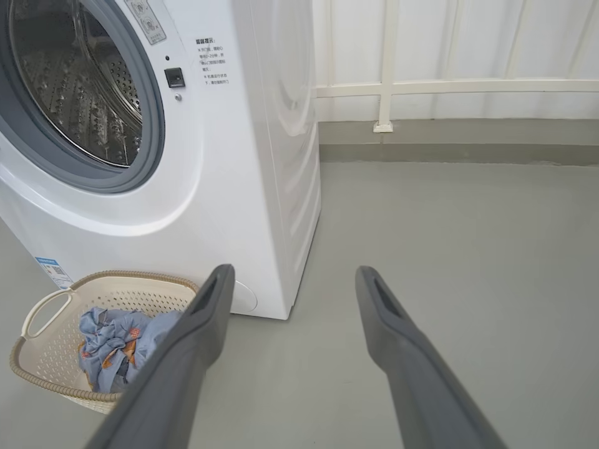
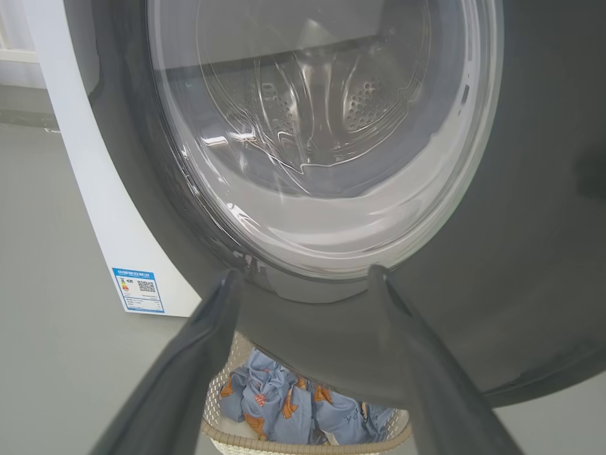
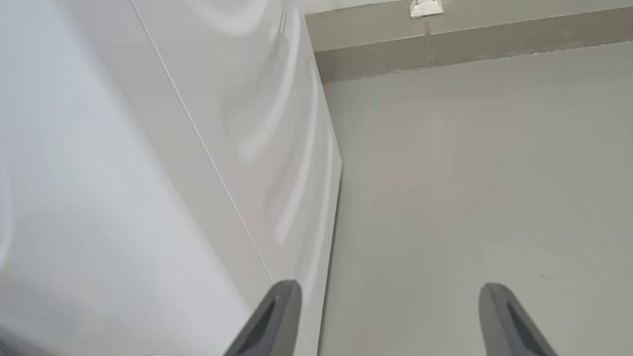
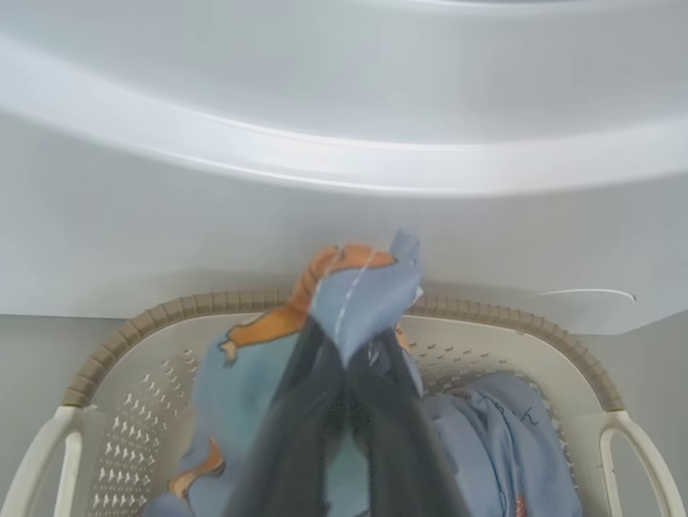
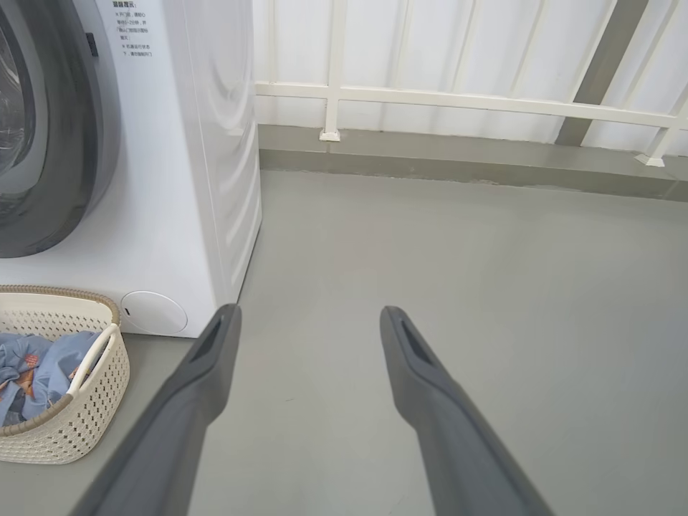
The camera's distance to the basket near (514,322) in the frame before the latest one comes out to 291 mm.
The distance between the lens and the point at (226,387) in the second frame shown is 470 mm.
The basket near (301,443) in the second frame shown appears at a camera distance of 424 mm.
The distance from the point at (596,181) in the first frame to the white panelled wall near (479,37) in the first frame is 564 mm.
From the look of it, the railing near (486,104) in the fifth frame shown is 1198 mm from the camera.
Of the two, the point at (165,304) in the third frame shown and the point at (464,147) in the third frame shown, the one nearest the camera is the point at (165,304) in the third frame shown.
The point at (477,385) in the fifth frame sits 606 mm from the camera.
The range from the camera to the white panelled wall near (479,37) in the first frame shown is 998 mm.
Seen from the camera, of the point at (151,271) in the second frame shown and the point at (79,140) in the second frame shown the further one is the point at (151,271) in the second frame shown.
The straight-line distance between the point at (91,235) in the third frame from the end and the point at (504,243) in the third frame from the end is 464 mm.
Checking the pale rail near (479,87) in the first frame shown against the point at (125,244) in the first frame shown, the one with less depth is the point at (125,244) in the first frame shown.
